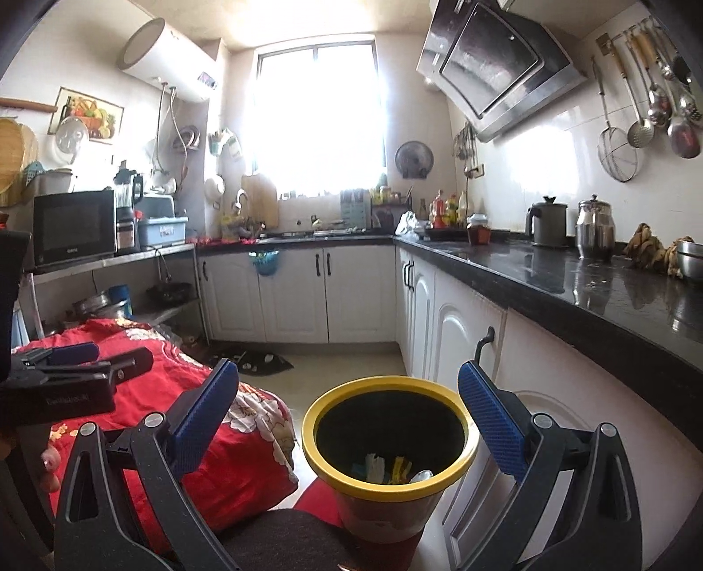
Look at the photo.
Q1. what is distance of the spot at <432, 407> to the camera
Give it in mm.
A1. 444

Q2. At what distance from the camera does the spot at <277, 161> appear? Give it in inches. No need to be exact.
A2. 81

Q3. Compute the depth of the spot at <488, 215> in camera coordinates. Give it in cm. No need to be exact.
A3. 144

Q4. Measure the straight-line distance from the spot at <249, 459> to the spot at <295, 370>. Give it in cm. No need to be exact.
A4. 131

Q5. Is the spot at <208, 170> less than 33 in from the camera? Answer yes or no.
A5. no

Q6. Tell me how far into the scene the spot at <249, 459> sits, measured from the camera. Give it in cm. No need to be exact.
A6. 27

